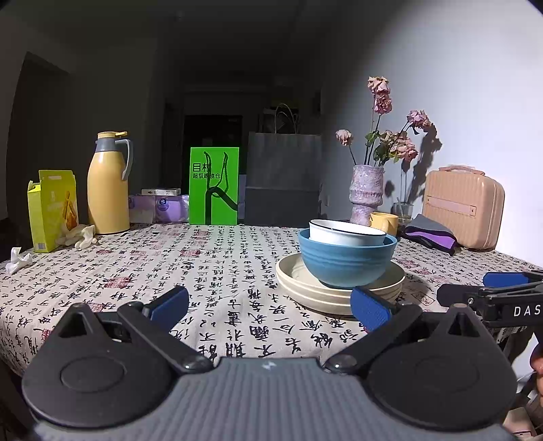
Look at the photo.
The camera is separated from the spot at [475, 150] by 69.9 centimeters.
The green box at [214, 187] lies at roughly 87.5 centimeters from the camera.
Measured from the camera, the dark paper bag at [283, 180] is 88.3 centimeters away.
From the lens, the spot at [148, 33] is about 227.5 centimeters away.
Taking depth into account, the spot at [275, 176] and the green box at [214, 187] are 21.8 centimeters apart.
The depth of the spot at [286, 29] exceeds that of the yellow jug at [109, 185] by 168.9 centimeters.
